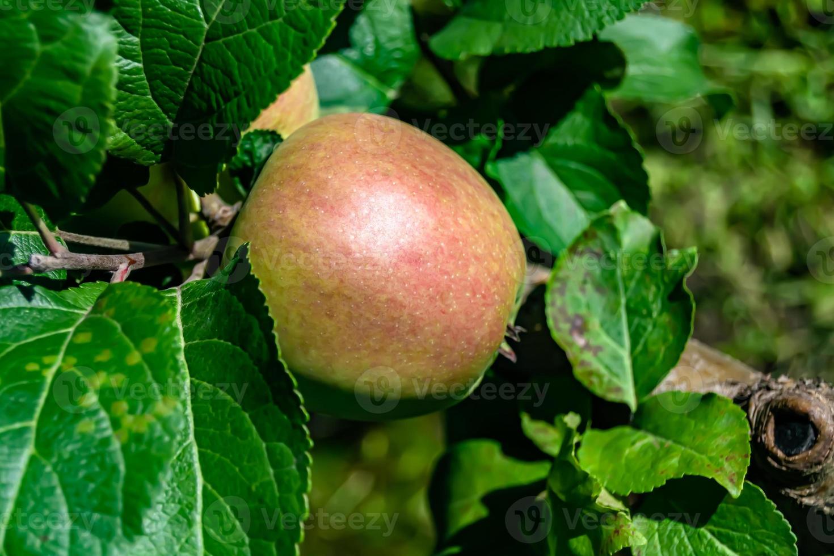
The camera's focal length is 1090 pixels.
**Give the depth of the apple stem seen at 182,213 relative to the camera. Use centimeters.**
27.2 centimeters.

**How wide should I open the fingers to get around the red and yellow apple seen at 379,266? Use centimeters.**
7.4 centimeters.

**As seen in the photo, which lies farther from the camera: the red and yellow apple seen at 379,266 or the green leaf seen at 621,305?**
The green leaf.

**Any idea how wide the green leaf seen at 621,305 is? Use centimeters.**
4.0 centimeters.

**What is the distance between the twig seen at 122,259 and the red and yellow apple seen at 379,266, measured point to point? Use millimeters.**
62 millimeters.

